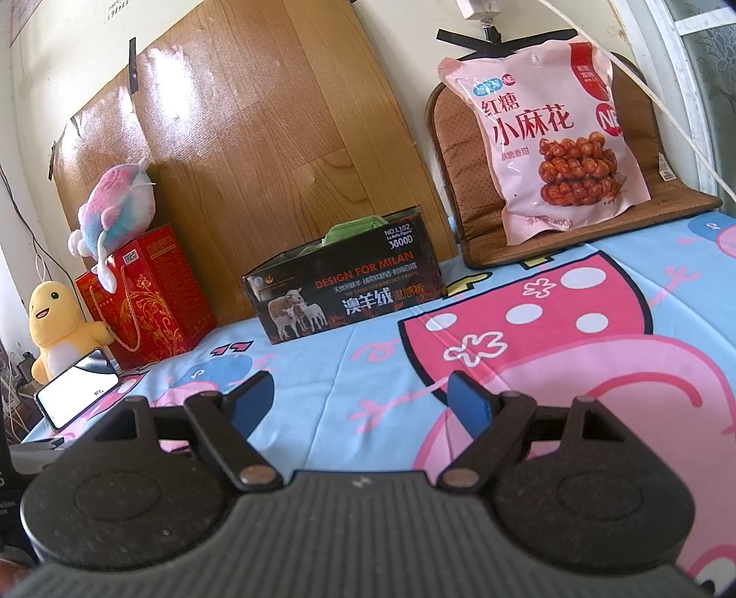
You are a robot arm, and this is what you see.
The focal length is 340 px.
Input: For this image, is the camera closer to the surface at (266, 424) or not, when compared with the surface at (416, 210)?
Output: Yes
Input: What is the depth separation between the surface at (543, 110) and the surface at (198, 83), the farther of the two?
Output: Around 126mm
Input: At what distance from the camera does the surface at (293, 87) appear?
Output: Around 401mm
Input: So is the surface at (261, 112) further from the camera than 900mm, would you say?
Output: No
